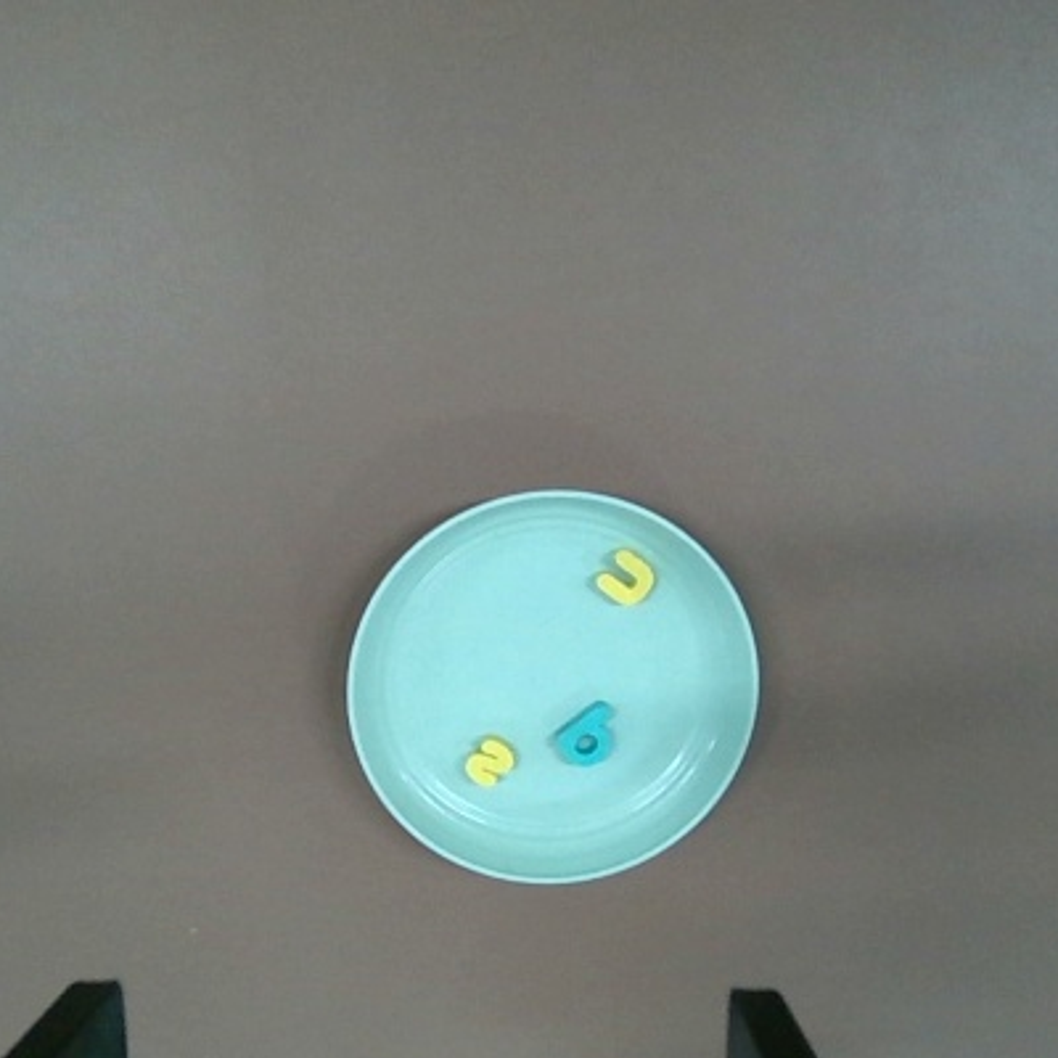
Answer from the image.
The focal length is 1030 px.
Prompt: Check whether the width of the blue plate is under 80 millimeters.
Response: No.

Prompt: What's the range from the camera to the blue plate? Reply in plain English.
Response: The blue plate is at a depth of 513 millimeters.

